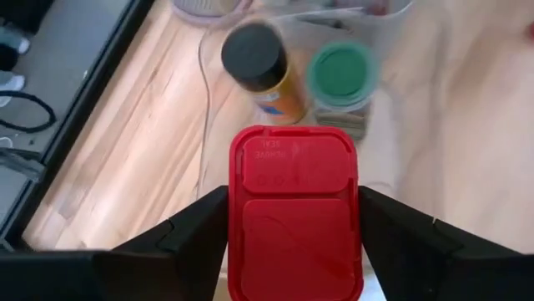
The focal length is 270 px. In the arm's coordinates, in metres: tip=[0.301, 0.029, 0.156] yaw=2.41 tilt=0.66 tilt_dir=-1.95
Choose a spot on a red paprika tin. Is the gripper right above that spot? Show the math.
Red paprika tin: pixel (293, 209)
Going straight down, the gripper lands at: (294, 200)
Offset right in the image ≈ 0.002 m
Offset up in the image ≈ -0.005 m
Image right, in the arm's axes = (cos(yaw), sin(yaw)) = (cos(2.41), sin(2.41)) = (-0.744, 0.668)
Image up, in the arm's axes = (-sin(yaw), cos(yaw)) = (-0.668, -0.744)
Move = offset right × image right + offset up × image up = 0.002 × (-0.744, 0.668) + (-0.005) × (-0.668, -0.744) = (0.002, 0.005) m
Target = tip + move = (0.301, 0.029) + (0.002, 0.005) = (0.303, 0.034) m
Distance to move = √(0.002² + 0.005²) = 0.005 m
Lined up (within 0.02 m)? 0.005 < 0.02, so yes
